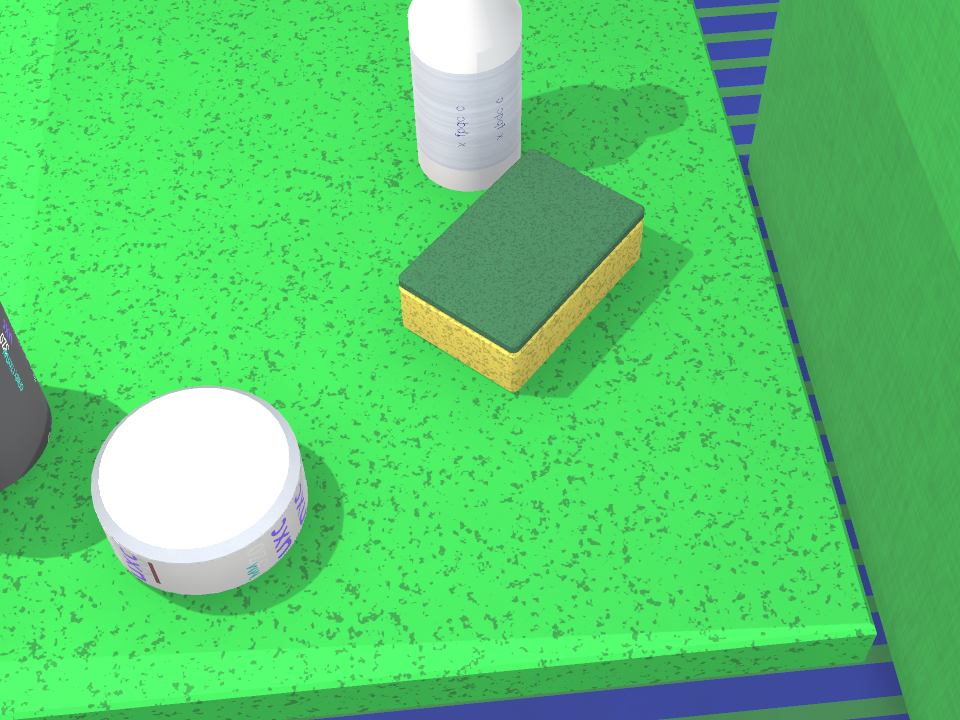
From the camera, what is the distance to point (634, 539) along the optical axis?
58.3cm

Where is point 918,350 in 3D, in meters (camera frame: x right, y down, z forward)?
(0.364, -0.008, 1.160)

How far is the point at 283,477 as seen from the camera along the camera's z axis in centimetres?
56.3

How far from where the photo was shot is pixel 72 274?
2.212 ft

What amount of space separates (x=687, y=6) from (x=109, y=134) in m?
0.324

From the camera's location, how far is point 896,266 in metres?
1.195

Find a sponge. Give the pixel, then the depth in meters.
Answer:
(521, 268), 0.624 meters

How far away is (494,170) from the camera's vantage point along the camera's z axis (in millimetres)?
694

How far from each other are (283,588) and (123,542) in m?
0.067

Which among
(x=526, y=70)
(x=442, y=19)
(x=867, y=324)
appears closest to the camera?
(x=442, y=19)

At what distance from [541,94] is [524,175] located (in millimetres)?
101

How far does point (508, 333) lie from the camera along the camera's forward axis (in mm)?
603

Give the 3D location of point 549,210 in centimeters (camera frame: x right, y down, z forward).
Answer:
(3.2, -6.9, 64.5)

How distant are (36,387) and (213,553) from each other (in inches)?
4.64

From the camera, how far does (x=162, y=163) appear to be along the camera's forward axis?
717 mm

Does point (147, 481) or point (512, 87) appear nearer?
point (147, 481)

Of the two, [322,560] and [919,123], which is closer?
[322,560]

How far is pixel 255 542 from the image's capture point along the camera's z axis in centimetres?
55.2
